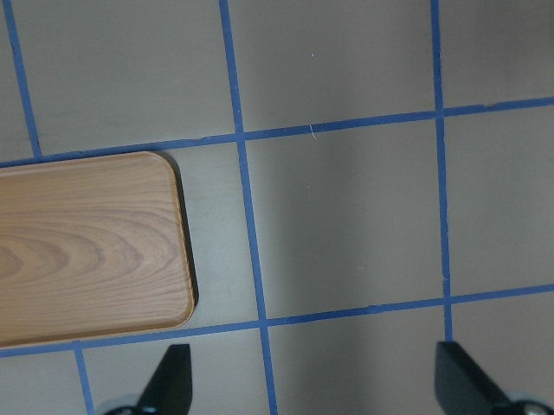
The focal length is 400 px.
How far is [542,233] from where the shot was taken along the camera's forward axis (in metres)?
0.509

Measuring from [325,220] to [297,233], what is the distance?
0.128ft

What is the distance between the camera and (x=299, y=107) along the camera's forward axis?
476 millimetres

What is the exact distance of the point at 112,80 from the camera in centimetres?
46.6

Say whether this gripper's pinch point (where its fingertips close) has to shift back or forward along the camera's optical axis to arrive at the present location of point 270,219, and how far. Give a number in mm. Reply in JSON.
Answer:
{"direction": "forward", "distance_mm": 336}

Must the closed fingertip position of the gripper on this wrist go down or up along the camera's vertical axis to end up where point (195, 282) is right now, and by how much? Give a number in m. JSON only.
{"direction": "down", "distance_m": 0.037}

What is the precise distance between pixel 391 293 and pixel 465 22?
33.9 cm

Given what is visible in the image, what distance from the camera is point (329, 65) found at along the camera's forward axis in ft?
1.540

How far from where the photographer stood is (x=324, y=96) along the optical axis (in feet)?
1.558

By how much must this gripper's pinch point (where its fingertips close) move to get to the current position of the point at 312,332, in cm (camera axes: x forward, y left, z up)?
(36.1, -3.0, -10.5)

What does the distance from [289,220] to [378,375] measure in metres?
0.243

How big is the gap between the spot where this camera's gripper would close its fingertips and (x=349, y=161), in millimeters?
354

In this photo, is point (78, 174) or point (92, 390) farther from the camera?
point (92, 390)

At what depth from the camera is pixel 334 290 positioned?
1.684 feet

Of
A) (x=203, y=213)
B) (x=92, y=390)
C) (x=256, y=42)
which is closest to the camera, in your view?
(x=256, y=42)

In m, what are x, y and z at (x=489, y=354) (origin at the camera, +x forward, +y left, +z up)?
(0.533, -0.279, -0.198)

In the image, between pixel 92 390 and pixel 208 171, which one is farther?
pixel 92 390

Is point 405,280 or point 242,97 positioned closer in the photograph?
point 242,97

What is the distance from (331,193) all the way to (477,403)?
1.264ft

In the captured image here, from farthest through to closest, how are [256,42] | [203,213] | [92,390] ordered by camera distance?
[92,390] > [203,213] > [256,42]

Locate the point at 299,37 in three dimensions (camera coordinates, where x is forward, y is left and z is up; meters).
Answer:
(0.464, -0.022, 0.196)

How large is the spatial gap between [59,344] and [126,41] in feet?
1.274

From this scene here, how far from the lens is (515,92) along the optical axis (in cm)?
48.0

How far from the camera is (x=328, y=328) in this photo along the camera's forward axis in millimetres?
521

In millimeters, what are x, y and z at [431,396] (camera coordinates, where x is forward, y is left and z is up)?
(541, -204, -257)

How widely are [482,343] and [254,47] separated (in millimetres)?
477

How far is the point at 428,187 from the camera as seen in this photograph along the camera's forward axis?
49.5 cm
